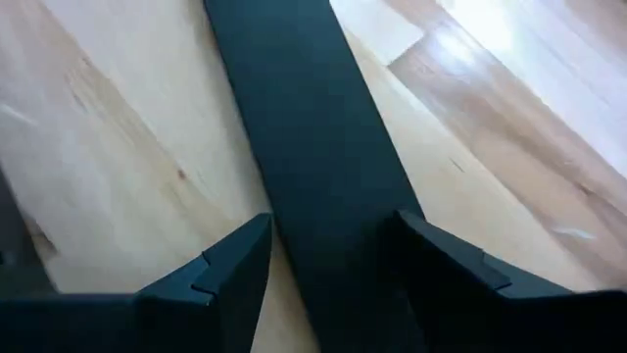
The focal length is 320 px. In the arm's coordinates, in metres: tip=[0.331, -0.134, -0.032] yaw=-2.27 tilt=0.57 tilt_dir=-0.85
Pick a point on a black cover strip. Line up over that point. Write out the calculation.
Black cover strip: at (338, 186)
Where the gripper would land: (344, 229)
Offset right in the picture ≈ -0.002 m
Offset up in the picture ≈ 0.014 m
Picture right, in the arm's axes = (cos(yaw), sin(yaw)) = (cos(-2.27), sin(-2.27)) = (-0.644, -0.765)
Picture up, in the arm's axes = (-sin(yaw), cos(yaw)) = (0.765, -0.644)
Move = offset right × picture right + offset up × picture up = -0.002 × (-0.644, -0.765) + 0.014 × (0.765, -0.644) = (0.012, -0.007) m
Target = tip + move = (0.331, -0.134) + (0.012, -0.007) = (0.343, -0.141) m
Length of the move = √(0.012² + (-0.007)²) = 0.014 m
Lined up before moving (within 0.02 m)? 0.014 < 0.02, so yes
